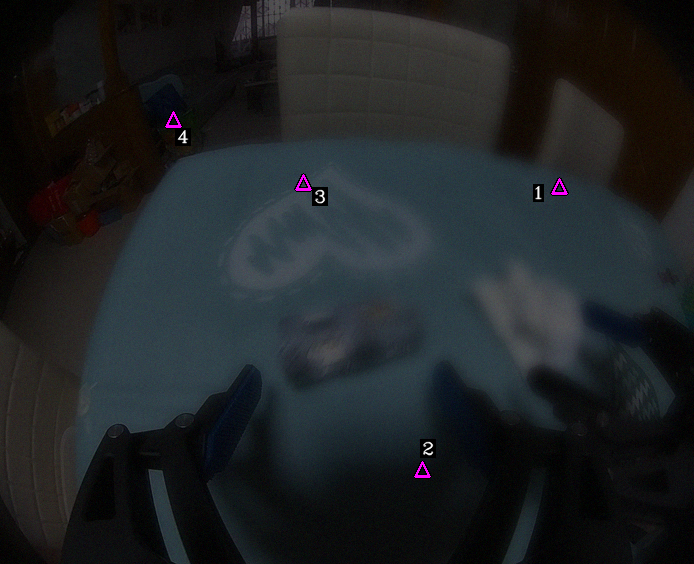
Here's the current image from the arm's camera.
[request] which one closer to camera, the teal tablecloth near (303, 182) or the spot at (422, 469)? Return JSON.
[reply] {"answer": "spot at (422, 469)"}
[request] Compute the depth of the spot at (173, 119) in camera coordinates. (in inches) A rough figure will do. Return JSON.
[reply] {"answer_in": 58}
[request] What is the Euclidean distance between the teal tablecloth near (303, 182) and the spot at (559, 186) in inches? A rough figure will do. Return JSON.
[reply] {"answer_in": 16}
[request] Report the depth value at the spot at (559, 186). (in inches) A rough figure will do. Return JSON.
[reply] {"answer_in": 12}
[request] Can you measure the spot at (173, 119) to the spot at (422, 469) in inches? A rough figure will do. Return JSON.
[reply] {"answer_in": 99}
